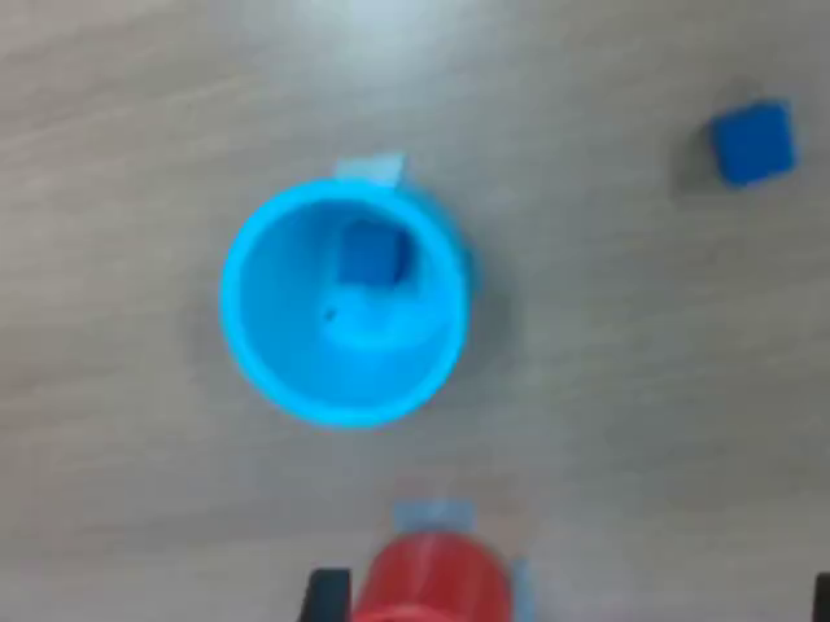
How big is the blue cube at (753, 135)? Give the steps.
Actual size ≈ 2.9 cm
Edge pixels: (747, 108), (763, 179)
Size in pixels = √((763 - 747)² + (179 - 108)²) = 73 px
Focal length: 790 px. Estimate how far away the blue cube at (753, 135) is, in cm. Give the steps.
Depth = focal length × actual size / size in pixels = 790 × 2.9 / 73 = 31.4 cm
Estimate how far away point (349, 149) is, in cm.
36.7
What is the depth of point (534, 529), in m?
0.41
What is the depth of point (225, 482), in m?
0.43
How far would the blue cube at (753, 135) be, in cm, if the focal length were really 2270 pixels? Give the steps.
Depth = focal length × actual size / size in pixels = 2270 × 2.9 / 73 = 90.2 cm
